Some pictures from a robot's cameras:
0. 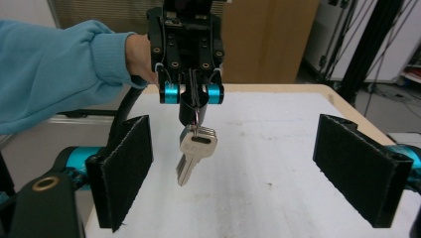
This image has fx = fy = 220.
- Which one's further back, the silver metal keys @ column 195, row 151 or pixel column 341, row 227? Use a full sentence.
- Out of the silver metal keys @ column 195, row 151 and pixel column 341, row 227, the one further from the camera is pixel column 341, row 227.
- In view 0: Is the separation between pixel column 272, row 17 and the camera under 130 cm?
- no
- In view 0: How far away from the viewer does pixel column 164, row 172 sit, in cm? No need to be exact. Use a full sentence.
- Pixel column 164, row 172 is at a depth of 36 cm.
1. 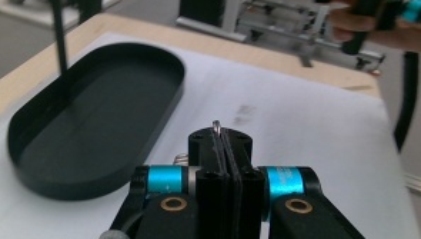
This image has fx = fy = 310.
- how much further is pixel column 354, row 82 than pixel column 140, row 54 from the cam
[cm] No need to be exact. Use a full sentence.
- The extra depth of pixel column 354, row 82 over pixel column 140, row 54 is 10 cm.
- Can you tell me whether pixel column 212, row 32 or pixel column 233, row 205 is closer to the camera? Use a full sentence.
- Comparing pixel column 212, row 32 and pixel column 233, row 205, the smaller distance from the camera belongs to pixel column 233, row 205.
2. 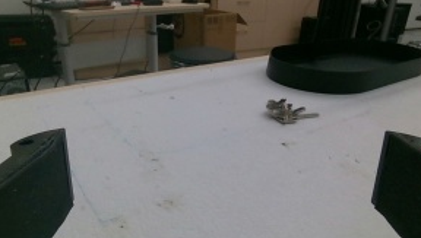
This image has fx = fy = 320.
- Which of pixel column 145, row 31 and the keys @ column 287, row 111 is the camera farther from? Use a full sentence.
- Of the pair pixel column 145, row 31 and the keys @ column 287, row 111, the one farther out is pixel column 145, row 31.
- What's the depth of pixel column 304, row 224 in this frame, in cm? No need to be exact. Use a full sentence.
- Along the camera's viewing axis, pixel column 304, row 224 is 20 cm out.
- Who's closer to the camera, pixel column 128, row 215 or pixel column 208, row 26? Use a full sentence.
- Of pixel column 128, row 215 and pixel column 208, row 26, nearest the camera position is pixel column 128, row 215.
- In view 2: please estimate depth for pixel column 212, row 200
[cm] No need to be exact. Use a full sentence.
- The distance from the camera to pixel column 212, row 200 comes out to 21 cm.
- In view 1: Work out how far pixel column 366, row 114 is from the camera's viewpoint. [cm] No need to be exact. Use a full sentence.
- Measured from the camera, pixel column 366, row 114 is 50 cm away.
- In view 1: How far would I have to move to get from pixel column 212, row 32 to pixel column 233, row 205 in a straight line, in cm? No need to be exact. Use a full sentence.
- As the crow flies, pixel column 212, row 32 to pixel column 233, row 205 is 224 cm.
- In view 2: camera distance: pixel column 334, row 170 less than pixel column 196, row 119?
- yes
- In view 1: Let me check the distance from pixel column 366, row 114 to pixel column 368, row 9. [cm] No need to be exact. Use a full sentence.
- Pixel column 366, row 114 and pixel column 368, row 9 are 22 cm apart.
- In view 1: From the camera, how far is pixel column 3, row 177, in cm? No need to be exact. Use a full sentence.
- Pixel column 3, row 177 appears at a camera distance of 30 cm.
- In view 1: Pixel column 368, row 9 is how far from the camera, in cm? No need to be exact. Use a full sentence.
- In camera coordinates, pixel column 368, row 9 has a depth of 32 cm.
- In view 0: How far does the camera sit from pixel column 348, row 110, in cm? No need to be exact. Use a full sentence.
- From where the picture was taken, pixel column 348, row 110 is about 58 cm away.
